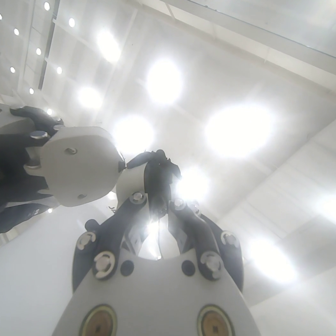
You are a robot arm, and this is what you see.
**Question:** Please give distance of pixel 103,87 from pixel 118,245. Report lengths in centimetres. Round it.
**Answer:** approximately 648 cm

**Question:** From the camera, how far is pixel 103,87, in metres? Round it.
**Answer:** approximately 5.22 m

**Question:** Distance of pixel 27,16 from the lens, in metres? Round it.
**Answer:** approximately 4.69 m

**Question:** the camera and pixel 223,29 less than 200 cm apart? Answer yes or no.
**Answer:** no

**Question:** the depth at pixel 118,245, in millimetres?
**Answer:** approximately 69 mm

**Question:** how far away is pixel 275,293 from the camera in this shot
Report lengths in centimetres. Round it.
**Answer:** approximately 468 cm

